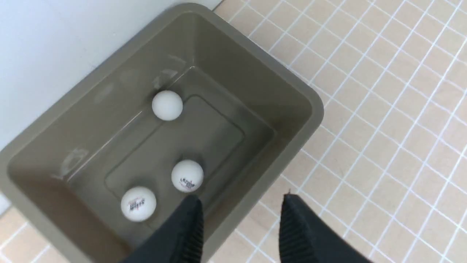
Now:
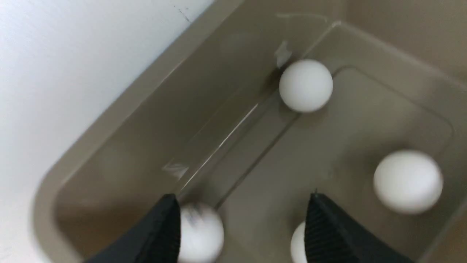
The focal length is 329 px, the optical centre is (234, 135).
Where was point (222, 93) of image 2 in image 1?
[114, 107]
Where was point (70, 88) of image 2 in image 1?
[22, 105]
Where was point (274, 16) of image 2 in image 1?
[147, 65]
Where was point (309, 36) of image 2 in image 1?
[174, 73]
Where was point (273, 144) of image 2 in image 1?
[146, 138]
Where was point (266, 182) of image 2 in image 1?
[139, 161]
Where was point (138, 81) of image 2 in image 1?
[60, 100]
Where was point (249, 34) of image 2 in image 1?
[131, 75]
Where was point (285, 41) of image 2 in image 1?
[156, 77]
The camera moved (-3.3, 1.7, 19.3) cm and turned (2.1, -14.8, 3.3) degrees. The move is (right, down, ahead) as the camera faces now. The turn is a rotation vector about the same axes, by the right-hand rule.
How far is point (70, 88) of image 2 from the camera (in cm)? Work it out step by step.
Match in image 1: (22, 105)
Lens distortion: small
Without the rotation = (22, 105) rotated by (-2.1, 14.8, -3.3) degrees = (127, 128)
Shift in x = 127 - 70 = 57 px
Pixels from centre = 127 - 234 = -107 px
Depth = (focal length * move right - pixels from centre * move ahead) / shift = (329 * (-3.3) - (-107) * 19.3) / 57 = (-1085.7 - (-2065.1)) / 57 = 979.4 / 57 = 17.2 cm
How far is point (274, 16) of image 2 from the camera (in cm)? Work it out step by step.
Match in image 1: (147, 65)
Lens distortion: small
Without the rotation = (147, 65) rotated by (-2.1, 14.8, -3.3) degrees = (231, 82)
Shift in y = 82 - 16 = 66 px
Pixels from centre = 82 - 135 = -53 px
Depth = (focal length * move down - pixels from centre * move ahead) / shift = (329 * 1.7 - (-53) * 19.3) / 66 = (559.3 - (-1022.9)) / 66 = 1582.2 / 66 = 24.0 cm
